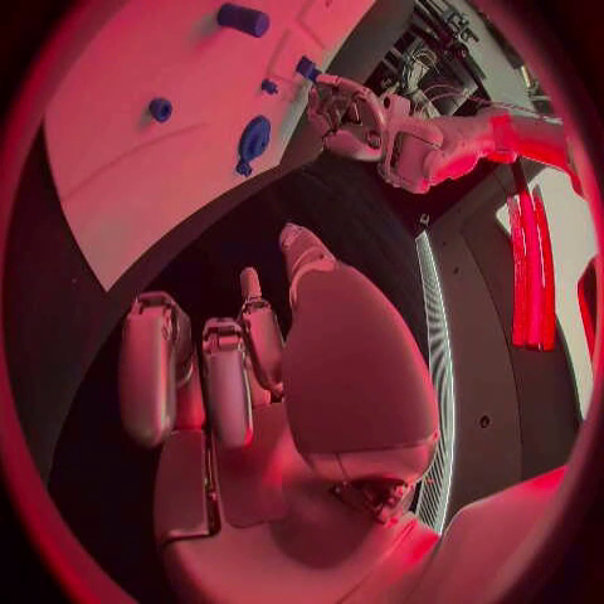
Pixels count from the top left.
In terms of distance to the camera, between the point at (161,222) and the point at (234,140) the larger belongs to the point at (234,140).
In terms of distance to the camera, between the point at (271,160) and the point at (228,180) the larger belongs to the point at (271,160).
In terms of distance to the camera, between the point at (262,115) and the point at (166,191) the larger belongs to the point at (262,115).
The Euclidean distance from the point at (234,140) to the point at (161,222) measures 5.0 in.
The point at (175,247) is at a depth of 8.8 in.
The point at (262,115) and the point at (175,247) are 8.2 in apart.
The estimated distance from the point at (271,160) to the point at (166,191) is 10.0 in.
